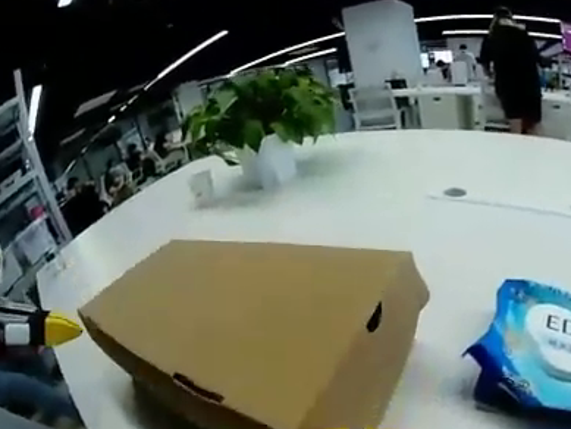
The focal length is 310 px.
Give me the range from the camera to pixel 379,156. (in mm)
804mm

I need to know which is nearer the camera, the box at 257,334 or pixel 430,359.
The box at 257,334

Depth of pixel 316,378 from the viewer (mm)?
119mm

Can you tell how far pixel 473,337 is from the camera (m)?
0.216m

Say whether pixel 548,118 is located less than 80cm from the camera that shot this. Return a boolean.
False

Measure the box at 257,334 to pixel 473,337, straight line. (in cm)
19.0cm

